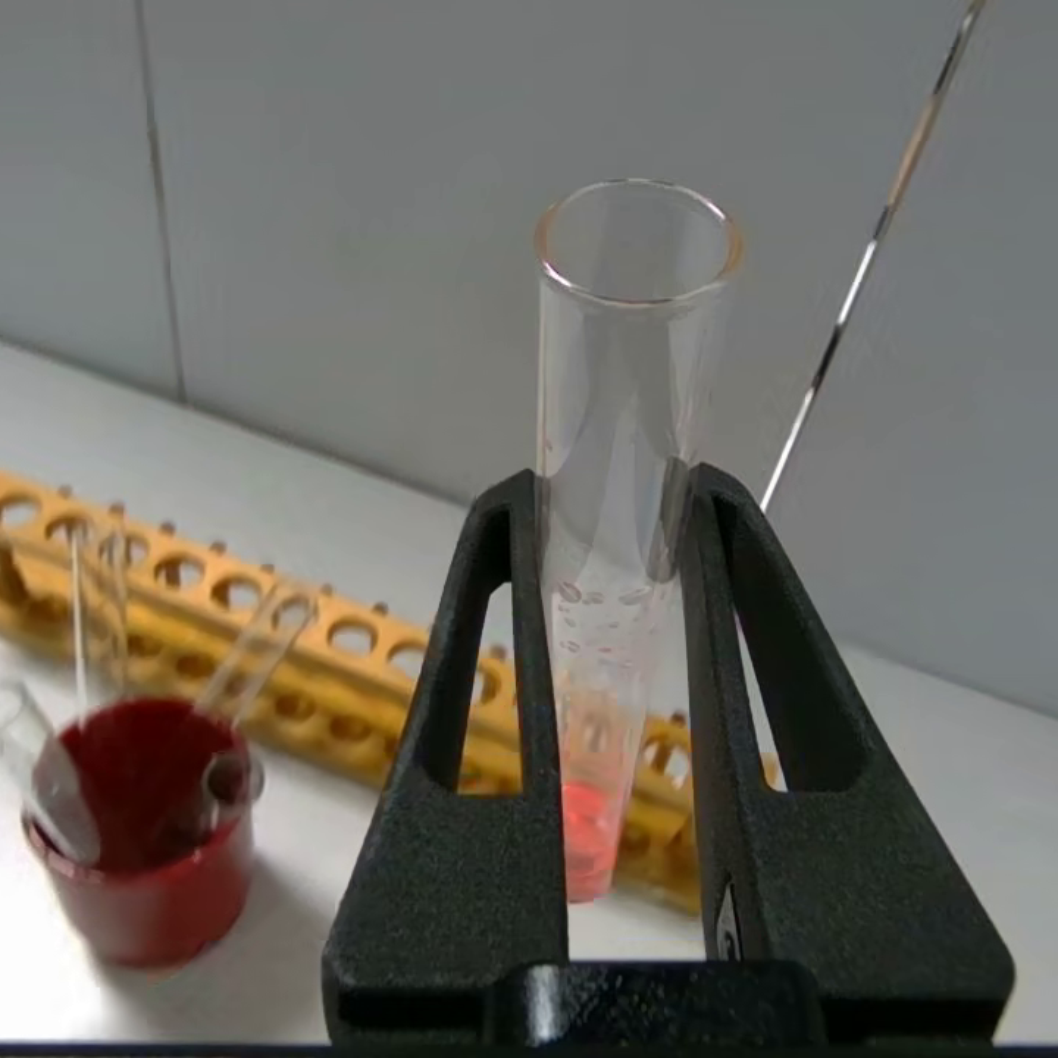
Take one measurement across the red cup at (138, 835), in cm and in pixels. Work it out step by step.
Real span ≈ 10.6 cm
Endpoints: (138, 700), (138, 966)
Span in the image = 966 - 700 = 266 px
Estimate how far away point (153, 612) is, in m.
0.51
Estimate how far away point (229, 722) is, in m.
0.38
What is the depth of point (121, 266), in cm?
61.5
